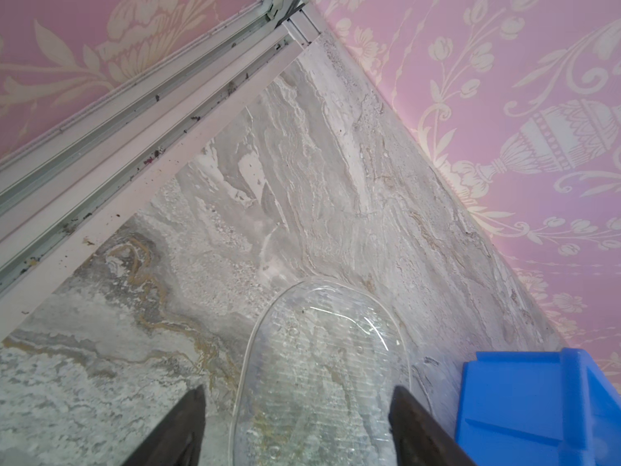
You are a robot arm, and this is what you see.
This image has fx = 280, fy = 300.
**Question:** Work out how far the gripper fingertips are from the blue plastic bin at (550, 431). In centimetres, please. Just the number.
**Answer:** 23.2

